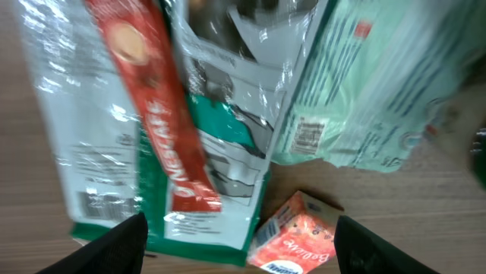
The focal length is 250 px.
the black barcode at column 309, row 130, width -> My estimate is 1.4cm.
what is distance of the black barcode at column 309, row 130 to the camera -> The depth is 12.7cm.
